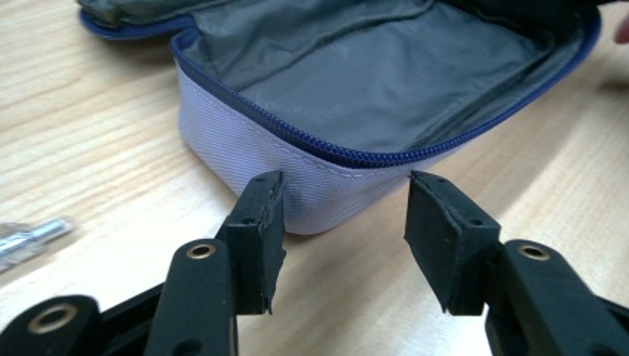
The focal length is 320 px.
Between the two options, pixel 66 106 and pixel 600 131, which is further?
pixel 600 131

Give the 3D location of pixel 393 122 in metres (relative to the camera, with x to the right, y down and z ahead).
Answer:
(0.038, -0.027, 0.155)

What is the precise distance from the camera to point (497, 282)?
0.07 metres

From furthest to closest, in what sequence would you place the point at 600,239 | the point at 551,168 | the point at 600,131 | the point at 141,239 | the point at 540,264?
the point at 600,131 > the point at 551,168 > the point at 600,239 > the point at 141,239 > the point at 540,264

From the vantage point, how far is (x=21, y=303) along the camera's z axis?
0.11 metres

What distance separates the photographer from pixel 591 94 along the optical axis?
20.6 centimetres

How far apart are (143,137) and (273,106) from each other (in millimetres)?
62

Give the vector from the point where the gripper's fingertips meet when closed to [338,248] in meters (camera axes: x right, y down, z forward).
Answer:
(0.000, 0.021, 0.016)

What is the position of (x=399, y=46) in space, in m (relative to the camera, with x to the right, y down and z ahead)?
(0.051, -0.079, 0.192)

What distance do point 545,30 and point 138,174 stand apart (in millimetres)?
261

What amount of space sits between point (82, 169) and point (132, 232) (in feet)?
0.13

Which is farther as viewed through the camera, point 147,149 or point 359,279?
point 147,149

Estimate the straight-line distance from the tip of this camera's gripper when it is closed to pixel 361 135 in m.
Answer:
0.04

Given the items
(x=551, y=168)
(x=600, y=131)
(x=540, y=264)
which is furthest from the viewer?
(x=600, y=131)

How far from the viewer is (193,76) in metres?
0.10

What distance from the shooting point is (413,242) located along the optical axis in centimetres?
8.9

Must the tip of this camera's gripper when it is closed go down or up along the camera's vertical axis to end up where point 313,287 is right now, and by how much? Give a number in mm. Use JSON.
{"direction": "down", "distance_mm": 33}

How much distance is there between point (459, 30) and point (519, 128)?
0.08 m

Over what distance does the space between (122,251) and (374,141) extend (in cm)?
11.0

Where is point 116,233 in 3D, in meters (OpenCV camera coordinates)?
(-0.076, 0.021, 0.123)

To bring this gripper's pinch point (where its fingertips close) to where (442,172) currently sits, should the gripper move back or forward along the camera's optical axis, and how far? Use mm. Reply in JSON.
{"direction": "forward", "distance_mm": 43}

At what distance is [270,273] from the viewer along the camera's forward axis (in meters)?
0.07

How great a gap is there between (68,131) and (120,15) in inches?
2.37

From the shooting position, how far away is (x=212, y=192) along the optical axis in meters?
0.14

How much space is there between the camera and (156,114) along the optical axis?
0.16 m

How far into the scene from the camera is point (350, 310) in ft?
0.38

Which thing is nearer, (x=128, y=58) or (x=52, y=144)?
(x=52, y=144)
